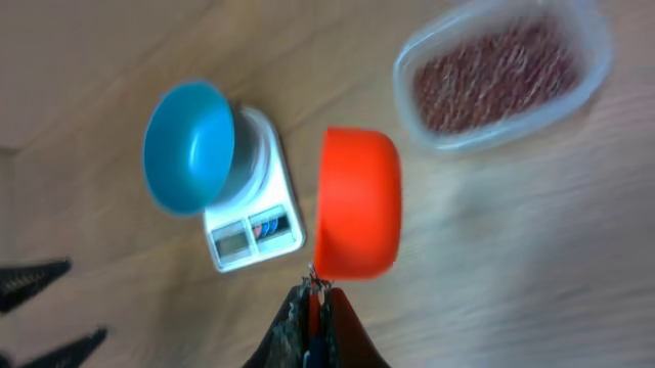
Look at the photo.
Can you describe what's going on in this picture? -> A gripper holds a bright red-orange scoop or cup above a wooden surface, with a blue bowl on a white scale and a clear container of small reddish-brown pieces nearby.
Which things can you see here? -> I can see a blue bowl, a white scale, a bright red-orange scoop or cup, a clear container of small reddish-brown pieces, and dark gripper parts.
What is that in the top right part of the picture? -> It's a clear plastic container holding small reddish-brown pieces that look like beans.
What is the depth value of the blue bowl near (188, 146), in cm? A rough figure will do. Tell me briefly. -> Seen from the camera, the blue bowl near (188, 146) lies at a depth of 49 centimetres.
